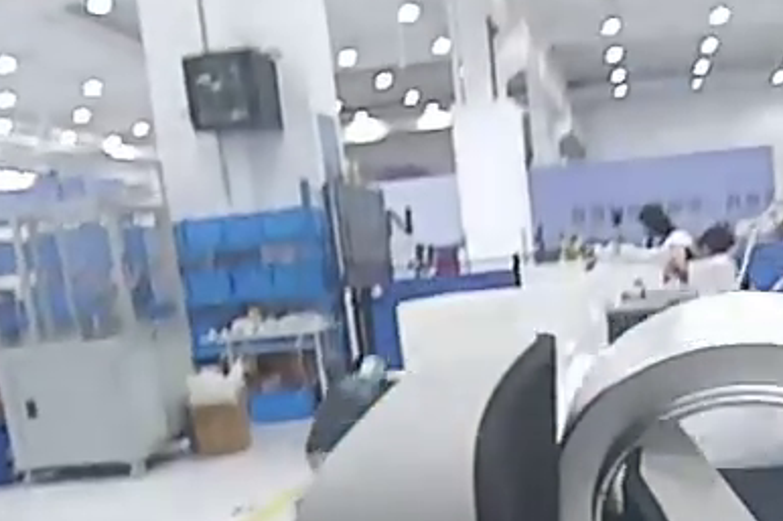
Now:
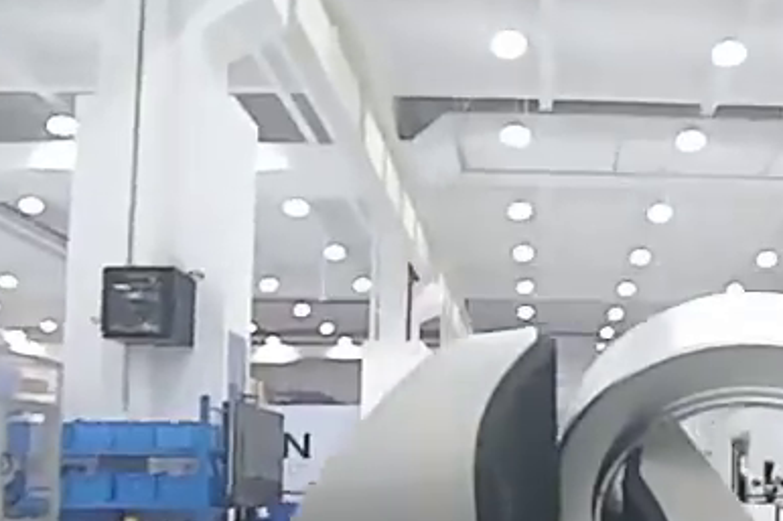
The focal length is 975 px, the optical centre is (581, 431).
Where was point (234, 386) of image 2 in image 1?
[330, 167]
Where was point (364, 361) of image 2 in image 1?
[453, 128]
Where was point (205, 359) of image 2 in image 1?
[298, 141]
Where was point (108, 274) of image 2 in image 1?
[187, 66]
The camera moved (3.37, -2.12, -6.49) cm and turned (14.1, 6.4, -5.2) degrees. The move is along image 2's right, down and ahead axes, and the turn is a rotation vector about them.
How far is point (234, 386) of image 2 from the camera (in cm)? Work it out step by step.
In image 1: (330, 167)
Lens distortion: small
Without the rotation = (330, 167) rotated by (-14.1, -6.4, 5.2) degrees = (236, 382)
Disparity in y = 382 - 386 = -4 px, too small to triangulate
Depth by eye ~ 657.7 cm
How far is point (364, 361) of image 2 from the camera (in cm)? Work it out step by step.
In image 1: (453, 128)
Lens distortion: small
Without the rotation = (453, 128) rotated by (-14.1, -6.4, 5.2) degrees = (365, 359)
Disparity in y = 359 - 361 = -2 px, too small to triangulate
Depth by eye ~ 898.3 cm
